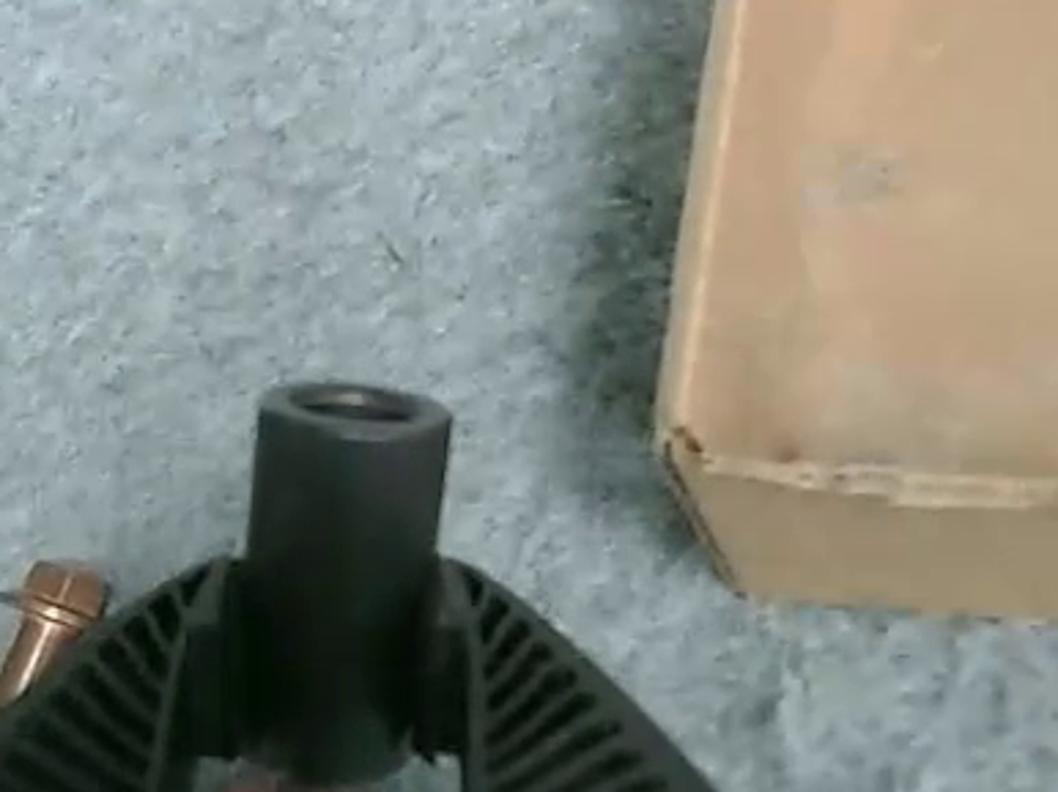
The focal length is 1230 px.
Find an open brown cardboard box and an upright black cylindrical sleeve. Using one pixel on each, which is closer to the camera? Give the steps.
Open brown cardboard box: at (966, 253), depth ~ 19.4 cm
Upright black cylindrical sleeve: at (349, 530), depth ~ 11.7 cm
Compare the depths: 11.7 < 19.4
Closer: upright black cylindrical sleeve
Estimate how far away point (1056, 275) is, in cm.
18.7
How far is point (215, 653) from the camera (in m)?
0.115
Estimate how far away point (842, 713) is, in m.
0.167
